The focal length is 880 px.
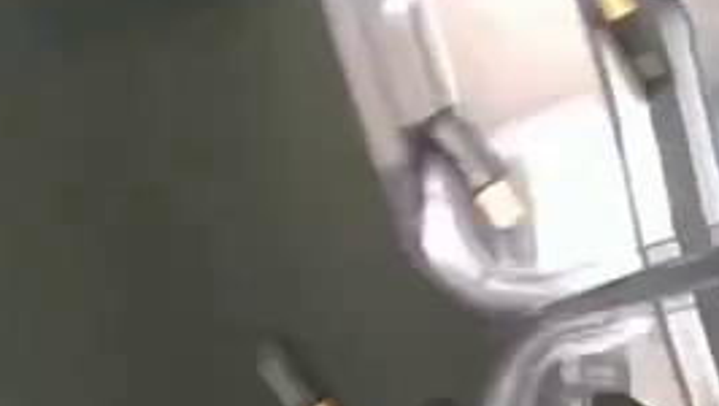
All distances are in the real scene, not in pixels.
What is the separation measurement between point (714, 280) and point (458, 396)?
103 millimetres

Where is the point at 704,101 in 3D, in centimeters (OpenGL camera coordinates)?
(12.9, 3.8, -32.0)

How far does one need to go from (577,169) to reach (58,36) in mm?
208

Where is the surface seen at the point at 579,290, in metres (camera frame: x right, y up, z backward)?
(0.082, -0.032, -0.316)

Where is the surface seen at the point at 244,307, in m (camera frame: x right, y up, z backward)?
(-0.042, -0.040, -0.335)

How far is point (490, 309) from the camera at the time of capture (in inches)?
12.64

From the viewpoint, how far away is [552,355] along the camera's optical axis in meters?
0.314

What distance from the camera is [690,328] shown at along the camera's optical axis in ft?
1.011

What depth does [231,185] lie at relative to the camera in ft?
1.125

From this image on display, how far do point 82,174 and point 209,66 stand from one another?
0.064m

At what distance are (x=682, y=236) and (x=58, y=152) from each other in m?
0.240

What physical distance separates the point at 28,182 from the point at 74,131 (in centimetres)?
2.7

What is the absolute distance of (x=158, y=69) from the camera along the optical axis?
0.354 meters

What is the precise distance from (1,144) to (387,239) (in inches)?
6.16

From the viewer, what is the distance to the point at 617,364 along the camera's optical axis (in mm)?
310

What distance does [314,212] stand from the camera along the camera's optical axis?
0.337 m

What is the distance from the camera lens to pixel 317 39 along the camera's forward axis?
34.7cm

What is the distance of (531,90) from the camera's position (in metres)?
0.330
